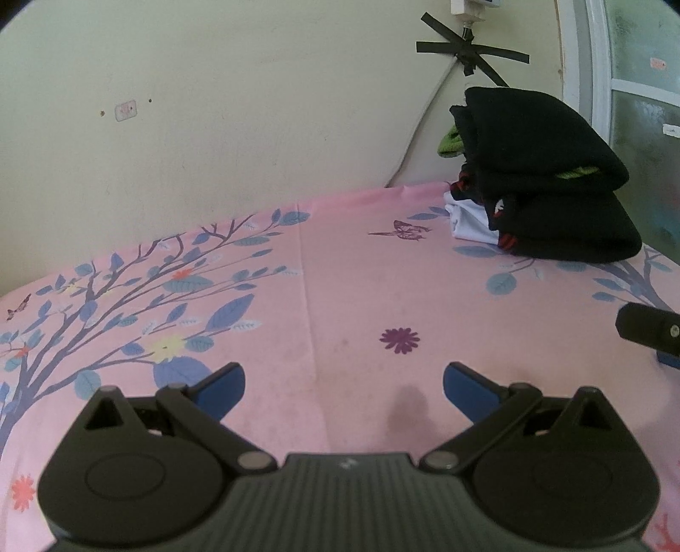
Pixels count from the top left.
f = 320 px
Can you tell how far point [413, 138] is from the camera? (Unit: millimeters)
About 432 millimeters.
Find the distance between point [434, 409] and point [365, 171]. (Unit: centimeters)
Straight line: 37.3 centimeters.
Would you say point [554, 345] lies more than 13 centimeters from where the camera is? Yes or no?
Yes
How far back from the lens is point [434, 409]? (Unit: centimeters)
Point [434, 409] sits about 15.8 centimeters away.
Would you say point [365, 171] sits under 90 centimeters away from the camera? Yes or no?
Yes
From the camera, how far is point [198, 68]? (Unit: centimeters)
Roughly 30.2 centimeters.
